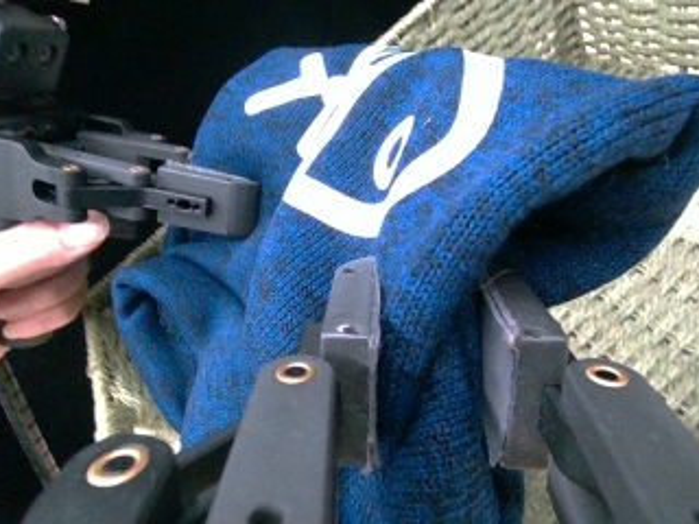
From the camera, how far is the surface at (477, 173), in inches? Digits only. 3.2
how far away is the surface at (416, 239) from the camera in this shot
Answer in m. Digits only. 0.084
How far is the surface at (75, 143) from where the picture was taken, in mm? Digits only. 215
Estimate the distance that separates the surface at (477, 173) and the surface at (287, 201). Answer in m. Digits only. 0.061
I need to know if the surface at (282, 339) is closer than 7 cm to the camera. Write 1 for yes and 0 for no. 0
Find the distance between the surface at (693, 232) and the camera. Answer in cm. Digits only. 23.8
